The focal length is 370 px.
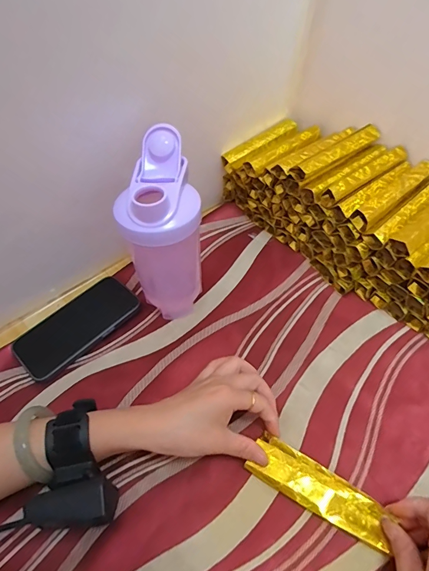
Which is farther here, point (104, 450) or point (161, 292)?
point (161, 292)

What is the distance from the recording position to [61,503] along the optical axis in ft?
0.981

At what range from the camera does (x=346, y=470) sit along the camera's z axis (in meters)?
0.337

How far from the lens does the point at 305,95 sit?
527 millimetres

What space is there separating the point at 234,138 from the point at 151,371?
13.47 inches

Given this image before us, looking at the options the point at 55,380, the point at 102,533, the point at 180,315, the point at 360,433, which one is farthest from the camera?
the point at 180,315

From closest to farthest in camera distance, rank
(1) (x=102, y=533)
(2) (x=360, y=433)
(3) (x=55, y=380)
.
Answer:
1. (1) (x=102, y=533)
2. (2) (x=360, y=433)
3. (3) (x=55, y=380)

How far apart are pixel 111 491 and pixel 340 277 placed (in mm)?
344

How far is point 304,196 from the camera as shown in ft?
1.504

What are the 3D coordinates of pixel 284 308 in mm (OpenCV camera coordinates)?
(88, 28, 461)

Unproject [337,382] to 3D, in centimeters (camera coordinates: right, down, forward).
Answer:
(13.1, 10.4, 39.1)

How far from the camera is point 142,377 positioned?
0.403 m

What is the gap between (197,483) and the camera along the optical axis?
331 millimetres

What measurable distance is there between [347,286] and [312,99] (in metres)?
0.277

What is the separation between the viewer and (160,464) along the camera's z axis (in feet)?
1.140

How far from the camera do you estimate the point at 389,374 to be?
0.396 m

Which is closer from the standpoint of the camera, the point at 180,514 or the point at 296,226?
the point at 180,514

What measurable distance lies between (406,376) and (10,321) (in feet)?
1.523

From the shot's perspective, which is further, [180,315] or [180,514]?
[180,315]

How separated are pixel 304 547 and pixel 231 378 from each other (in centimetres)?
14.8

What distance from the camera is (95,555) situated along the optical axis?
0.989 feet

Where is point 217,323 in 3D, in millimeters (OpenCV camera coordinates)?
(3, 46, 449)

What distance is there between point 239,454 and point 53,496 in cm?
15.8
